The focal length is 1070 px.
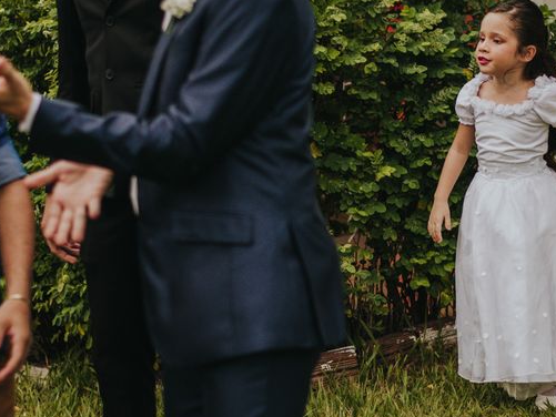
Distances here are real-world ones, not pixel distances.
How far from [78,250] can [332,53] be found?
190 centimetres

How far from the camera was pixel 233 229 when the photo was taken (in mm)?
1938

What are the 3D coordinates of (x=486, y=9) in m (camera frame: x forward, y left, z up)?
(5.37, -1.05, 1.00)

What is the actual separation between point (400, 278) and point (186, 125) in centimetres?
385

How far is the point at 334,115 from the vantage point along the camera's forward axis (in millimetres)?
5141

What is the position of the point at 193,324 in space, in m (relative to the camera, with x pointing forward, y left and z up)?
(1.97, 0.16, -0.21)

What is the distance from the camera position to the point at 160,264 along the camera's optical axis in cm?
201

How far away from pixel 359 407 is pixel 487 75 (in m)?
1.59

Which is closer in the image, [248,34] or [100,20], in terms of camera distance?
[248,34]

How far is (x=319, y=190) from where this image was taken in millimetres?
5113

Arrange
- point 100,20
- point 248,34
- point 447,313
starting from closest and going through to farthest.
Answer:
point 248,34 → point 100,20 → point 447,313

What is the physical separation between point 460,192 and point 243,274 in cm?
348

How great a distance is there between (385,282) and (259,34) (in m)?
3.71

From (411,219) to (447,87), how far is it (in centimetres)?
68

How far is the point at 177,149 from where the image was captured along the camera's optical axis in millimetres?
1844

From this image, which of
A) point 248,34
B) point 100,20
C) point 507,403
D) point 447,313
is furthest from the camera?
point 447,313

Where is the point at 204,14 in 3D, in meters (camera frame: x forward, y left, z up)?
(1.91, 0.13, 0.34)

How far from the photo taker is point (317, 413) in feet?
14.9

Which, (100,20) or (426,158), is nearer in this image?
(100,20)

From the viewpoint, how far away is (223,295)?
1.95 metres

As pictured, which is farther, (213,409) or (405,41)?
(405,41)

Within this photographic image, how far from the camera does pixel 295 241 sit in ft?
6.49

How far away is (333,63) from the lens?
4923 mm
